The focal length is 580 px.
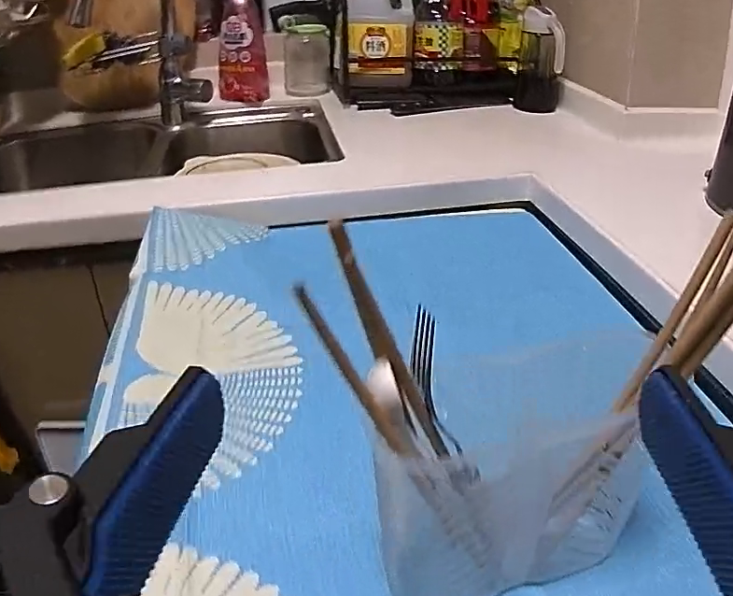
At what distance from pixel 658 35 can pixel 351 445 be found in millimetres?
774

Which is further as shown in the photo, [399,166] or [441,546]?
[399,166]

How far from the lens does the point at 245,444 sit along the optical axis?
1.351ft

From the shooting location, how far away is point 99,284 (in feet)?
2.263

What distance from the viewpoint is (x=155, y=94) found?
1020mm

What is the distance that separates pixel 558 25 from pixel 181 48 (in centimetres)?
68.0

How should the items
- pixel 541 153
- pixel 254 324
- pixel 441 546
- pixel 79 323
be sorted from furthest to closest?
pixel 541 153
pixel 79 323
pixel 254 324
pixel 441 546

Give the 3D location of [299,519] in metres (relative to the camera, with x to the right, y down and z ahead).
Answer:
(-0.046, 0.146, 0.357)

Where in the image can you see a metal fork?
(424, 354)

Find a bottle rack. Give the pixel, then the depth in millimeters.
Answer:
(433, 27), 973 millimeters

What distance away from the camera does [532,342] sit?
0.504m

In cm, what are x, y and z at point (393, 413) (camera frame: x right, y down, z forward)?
(1.0, 4.6, 22.5)

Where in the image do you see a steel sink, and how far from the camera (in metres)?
(153, 149), 0.924 metres

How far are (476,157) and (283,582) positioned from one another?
63.0 centimetres

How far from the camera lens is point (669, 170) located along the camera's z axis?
73.1cm

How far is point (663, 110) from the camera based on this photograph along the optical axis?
82.0 centimetres

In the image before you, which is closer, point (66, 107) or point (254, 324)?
point (254, 324)

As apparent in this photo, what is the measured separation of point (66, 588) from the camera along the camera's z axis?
0.193 feet

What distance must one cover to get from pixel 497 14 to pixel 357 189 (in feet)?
2.006

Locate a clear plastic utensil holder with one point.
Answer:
(508,522)

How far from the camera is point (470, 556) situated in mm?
276
